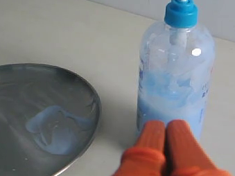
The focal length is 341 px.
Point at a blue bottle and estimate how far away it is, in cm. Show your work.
Pixel: (175, 73)
Edge pixels: (140, 44), (214, 49)
Span in pixels = sqrt((214 - 140)^2 + (49 - 44)^2) = 74 px
True span: about 8.3 cm
Depth = focal length * true span / span in pixels = 341 * 8.3 / 74 = 38.2 cm
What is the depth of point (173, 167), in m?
0.092
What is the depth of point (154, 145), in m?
0.097
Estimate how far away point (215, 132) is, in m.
0.509
